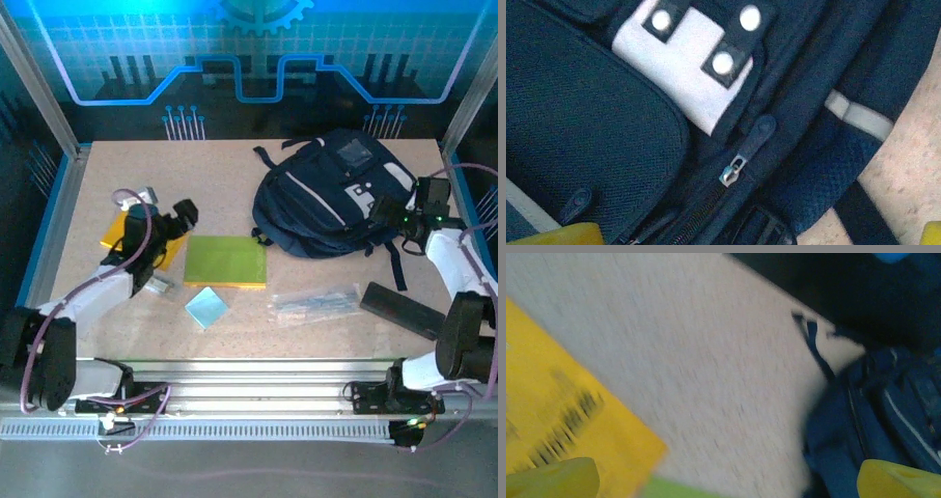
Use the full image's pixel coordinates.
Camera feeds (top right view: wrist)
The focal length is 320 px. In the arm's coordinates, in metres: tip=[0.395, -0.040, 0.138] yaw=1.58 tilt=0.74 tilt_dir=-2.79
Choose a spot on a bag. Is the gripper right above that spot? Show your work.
Bag: pixel (583, 133)
Where the gripper would land: (809, 217)
Error right in the picture ≈ -0.138 m
Error up in the picture ≈ 0.052 m
Picture right, in the arm's axes = (cos(yaw), sin(yaw)) = (cos(1.58), sin(1.58)) = (-0.009, 1.000)
Picture up, in the arm's axes = (-sin(yaw), cos(yaw)) = (-1.000, -0.009)
Move = error right · picture right + error up · picture up = -0.138 · (-0.009, 1.000) + 0.052 · (-1.000, -0.009) = (-0.051, -0.138) m
New position = tip + move = (0.395, -0.040) + (-0.051, -0.138) = (0.344, -0.178) m
Distance to move = √((-0.051)² + (-0.138)²) = 0.147 m
Lined up (within 0.02 m)? 0.147 ≥ 0.02, so no
